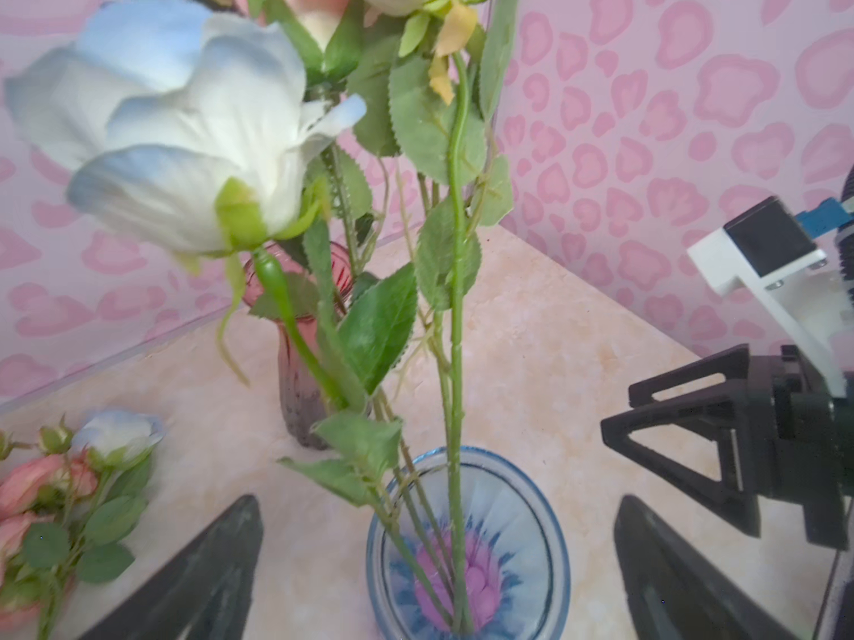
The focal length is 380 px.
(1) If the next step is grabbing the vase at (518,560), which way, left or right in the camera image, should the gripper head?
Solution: right
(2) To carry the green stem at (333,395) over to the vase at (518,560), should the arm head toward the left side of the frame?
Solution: no
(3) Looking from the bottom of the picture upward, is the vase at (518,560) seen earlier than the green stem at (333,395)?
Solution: yes
